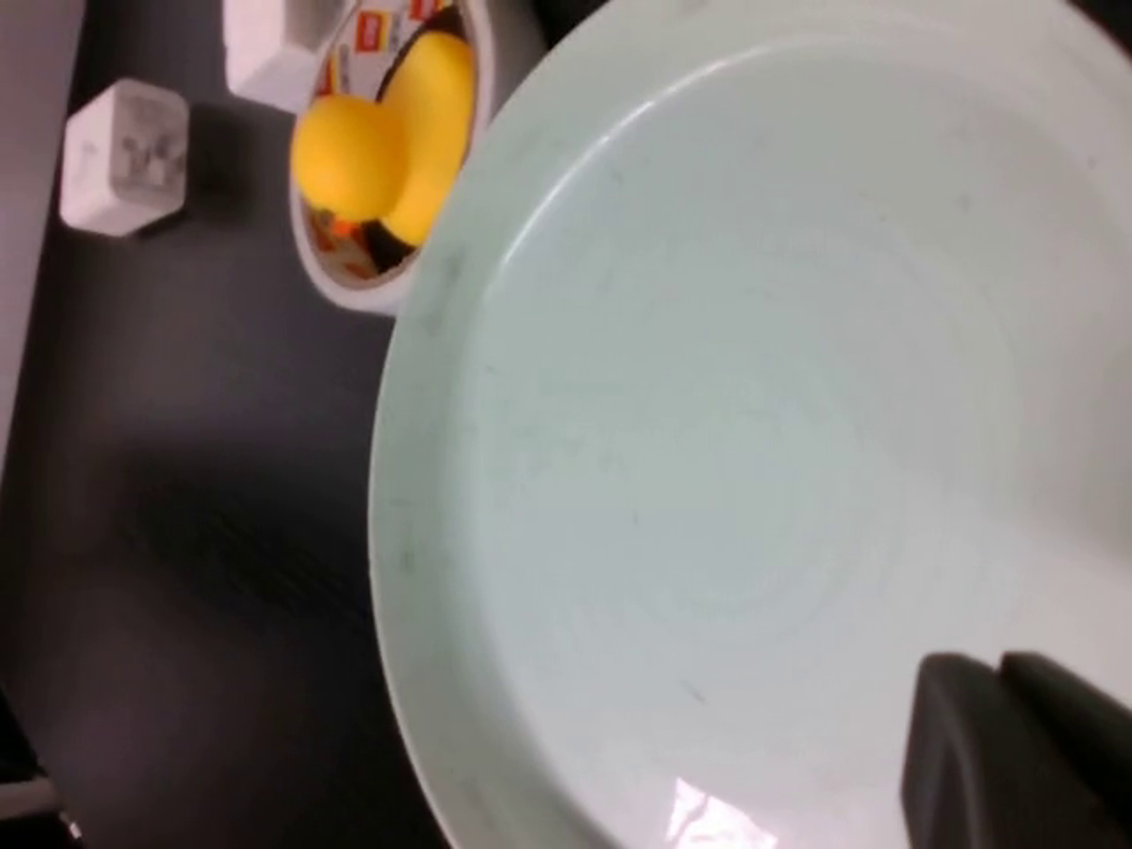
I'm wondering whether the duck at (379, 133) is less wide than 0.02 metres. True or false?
False.
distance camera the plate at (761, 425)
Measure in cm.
Roughly 21.6 centimetres from the viewpoint.
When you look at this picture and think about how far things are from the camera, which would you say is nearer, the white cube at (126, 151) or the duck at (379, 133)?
Looks like the duck.
